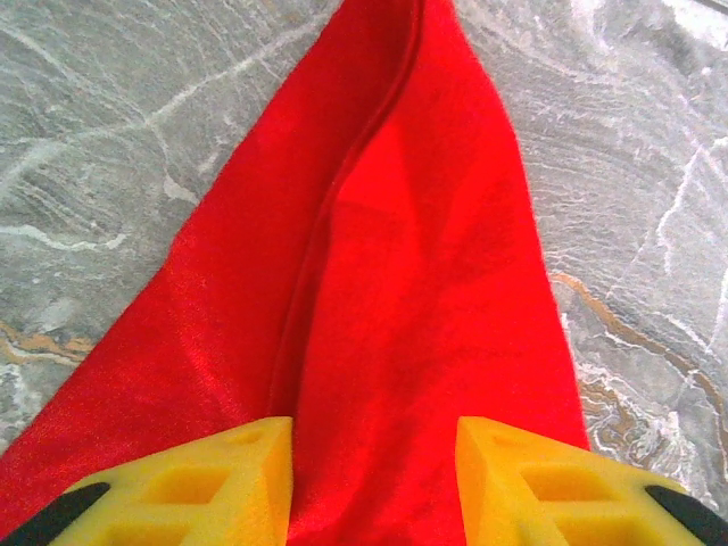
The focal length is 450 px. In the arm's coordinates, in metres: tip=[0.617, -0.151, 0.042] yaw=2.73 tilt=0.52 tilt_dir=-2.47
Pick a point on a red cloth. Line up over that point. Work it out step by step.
Red cloth: at (353, 287)
Spot straight below the gripper: (365, 428)
Gap right in the image ≈ -0.003 m
Gap up in the image ≈ 0.031 m
Image right, in the arm's axes = (cos(yaw), sin(yaw)) = (cos(2.73), sin(2.73)) = (-0.916, 0.400)
Image up, in the arm's axes = (-sin(yaw), cos(yaw)) = (-0.400, -0.916)
Move = gap right × image right + gap up × image up = -0.003 × (-0.916, 0.400) + 0.031 × (-0.400, -0.916) = (-0.010, -0.030) m
New position = tip + move = (0.617, -0.151) + (-0.010, -0.030) = (0.607, -0.181) m
Length of the move = √((-0.010)² + (-0.030)²) = 0.032 m
Already lined up (within 0.02 m)? 0.032 ≥ 0.02, so no
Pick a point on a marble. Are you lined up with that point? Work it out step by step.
Marble: at (130, 97)
Spot straight below the gripper: (365, 428)
Gap right in the image ≈ -0.050 m
Gap up in the image ≈ 0.071 m
Image right, in the arm's axes = (cos(yaw), sin(yaw)) = (cos(2.73), sin(2.73)) = (-0.916, 0.400)
Image up, in the arm's axes = (-sin(yaw), cos(yaw)) = (-0.400, -0.916)
Move = gap right × image right + gap up × image up = -0.050 × (-0.916, 0.400) + 0.071 × (-0.400, -0.916) = (0.017, -0.085) m
New position = tip + move = (0.617, -0.151) + (0.017, -0.085) = (0.634, -0.236) m
Length of the move = √(0.017² + (-0.085)²) = 0.087 m
Lined up (within 0.02 m)? 0.087 ≥ 0.02, so no
